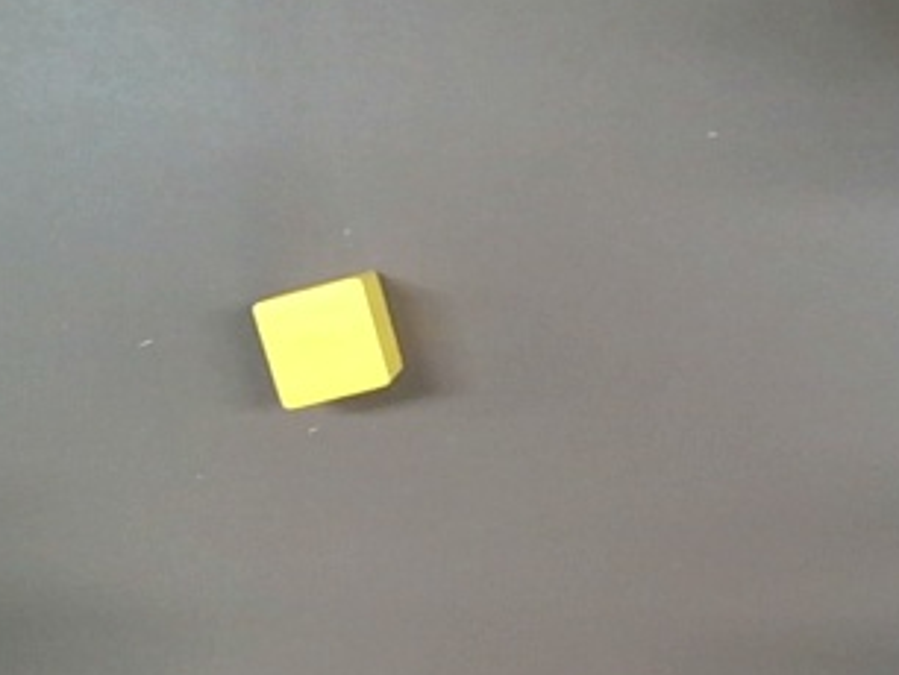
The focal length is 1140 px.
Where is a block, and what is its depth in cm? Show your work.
Pixel: (330, 344)
Endpoints: (314, 285), (343, 396)
Span in the image = sqrt((343 - 314)^2 + (396 - 285)^2) = 115 px
Actual span: about 4.9 cm
Distance from the camera = focal length * actual span / span in the image = 1140 * 4.9 / 115 = 48.6 cm
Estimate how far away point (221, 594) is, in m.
0.572
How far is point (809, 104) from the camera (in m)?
0.510
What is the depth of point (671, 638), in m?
0.569
